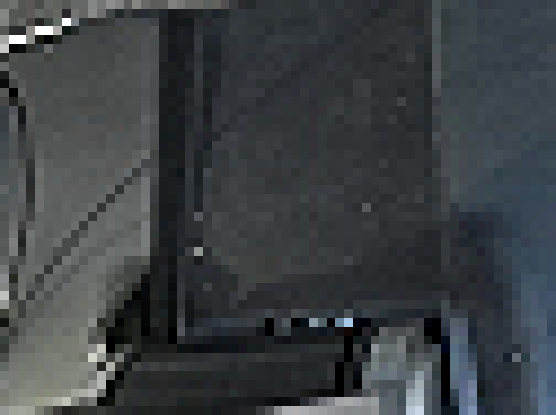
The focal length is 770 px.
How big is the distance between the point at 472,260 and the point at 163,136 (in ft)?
0.739

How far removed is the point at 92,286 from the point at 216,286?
8.1 cm

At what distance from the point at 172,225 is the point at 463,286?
0.199 meters

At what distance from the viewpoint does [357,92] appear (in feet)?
1.647

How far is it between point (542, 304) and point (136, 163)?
0.275 m

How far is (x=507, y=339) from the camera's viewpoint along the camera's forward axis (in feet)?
1.280

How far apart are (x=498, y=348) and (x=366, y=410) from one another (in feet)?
0.412

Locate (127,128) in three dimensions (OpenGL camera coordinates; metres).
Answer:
(-0.100, 0.053, -0.528)

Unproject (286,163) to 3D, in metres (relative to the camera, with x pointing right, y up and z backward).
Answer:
(0.007, 0.029, -0.506)

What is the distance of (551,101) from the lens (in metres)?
0.411

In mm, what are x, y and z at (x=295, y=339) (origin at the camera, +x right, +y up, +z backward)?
(9, -64, -369)

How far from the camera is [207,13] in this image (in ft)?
1.904

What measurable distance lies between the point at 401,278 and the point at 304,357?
0.378ft

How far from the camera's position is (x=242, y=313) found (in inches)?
18.99

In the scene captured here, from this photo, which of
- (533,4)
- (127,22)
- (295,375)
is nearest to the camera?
(295,375)

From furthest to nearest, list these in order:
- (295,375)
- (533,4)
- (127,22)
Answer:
(127,22) → (533,4) → (295,375)

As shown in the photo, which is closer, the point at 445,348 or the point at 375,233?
the point at 445,348

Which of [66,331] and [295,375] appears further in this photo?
[66,331]

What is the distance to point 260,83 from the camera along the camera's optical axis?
539 mm

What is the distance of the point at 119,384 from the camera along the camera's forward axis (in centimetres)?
38.5

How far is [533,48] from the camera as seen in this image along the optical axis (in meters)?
0.423

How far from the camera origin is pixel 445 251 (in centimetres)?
41.6

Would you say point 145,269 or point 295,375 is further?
point 145,269
